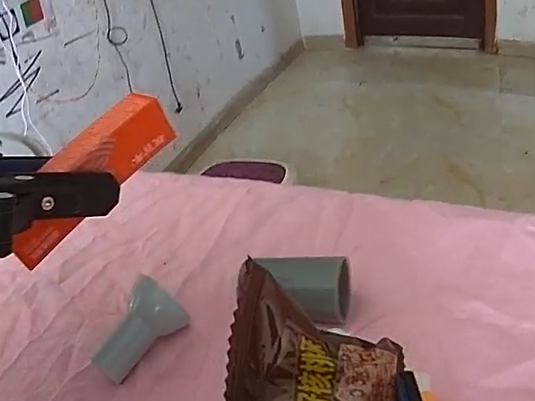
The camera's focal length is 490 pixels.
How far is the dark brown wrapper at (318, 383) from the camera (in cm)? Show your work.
True size ≈ 3.7 cm
Edges: (228, 374), (394, 392)
Size in the image = √((394 − 228)² + (392 − 374)²) = 167 px
Depth = focal length × true size / size in the image = 490 × 3.7 / 167 = 10.9 cm
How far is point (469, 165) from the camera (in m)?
1.678
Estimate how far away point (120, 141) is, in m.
0.192
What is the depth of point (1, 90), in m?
0.992
